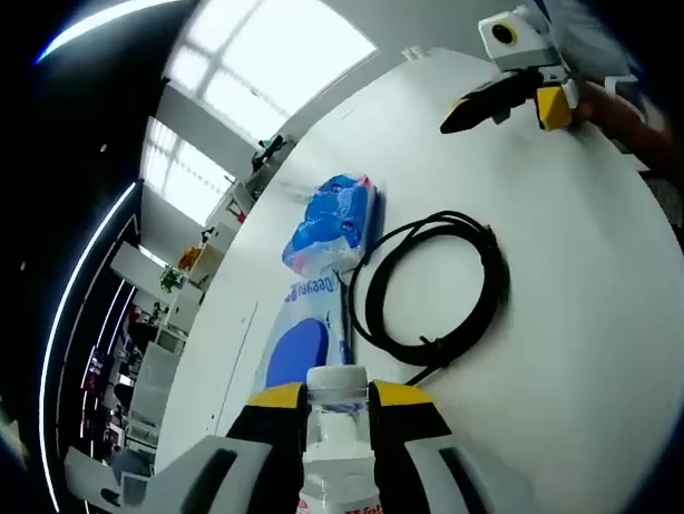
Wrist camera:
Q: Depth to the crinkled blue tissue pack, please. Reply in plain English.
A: The camera is 26.1 cm from the crinkled blue tissue pack.
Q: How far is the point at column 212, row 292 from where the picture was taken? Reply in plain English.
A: Roughly 78.0 cm.
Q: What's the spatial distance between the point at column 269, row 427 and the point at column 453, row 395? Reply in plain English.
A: The distance is about 12.1 cm.
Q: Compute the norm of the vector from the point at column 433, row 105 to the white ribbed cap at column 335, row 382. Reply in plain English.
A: Somewhere around 51.2 cm.
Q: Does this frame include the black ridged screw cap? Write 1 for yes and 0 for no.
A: 0
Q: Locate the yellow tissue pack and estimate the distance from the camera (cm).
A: I don't see any yellow tissue pack in this image.
